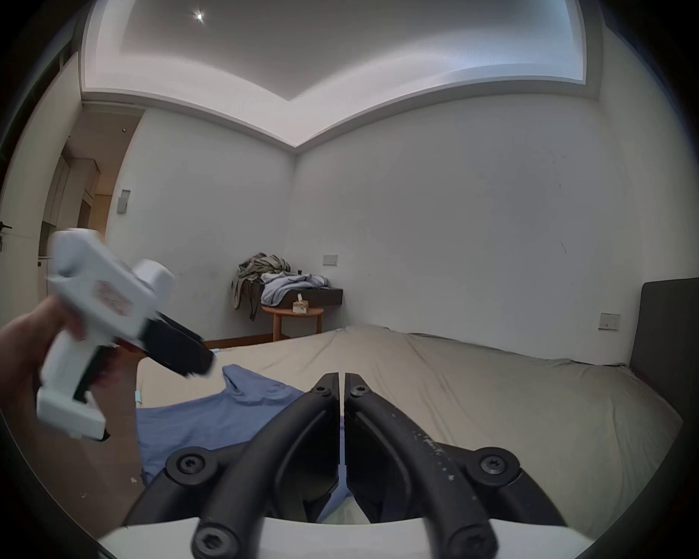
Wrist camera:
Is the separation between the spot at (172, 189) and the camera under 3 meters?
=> yes
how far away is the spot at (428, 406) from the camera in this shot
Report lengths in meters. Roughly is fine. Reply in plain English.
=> The spot at (428, 406) sits about 0.5 meters away.
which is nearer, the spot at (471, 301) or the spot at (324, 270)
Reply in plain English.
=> Should be the spot at (471, 301).
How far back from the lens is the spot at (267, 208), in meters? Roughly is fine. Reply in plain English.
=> Approximately 2.2 meters.
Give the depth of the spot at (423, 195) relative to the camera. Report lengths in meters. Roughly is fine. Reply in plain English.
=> That's 1.4 meters.
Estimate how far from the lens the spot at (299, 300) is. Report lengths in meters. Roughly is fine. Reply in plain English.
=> Roughly 1.4 meters.
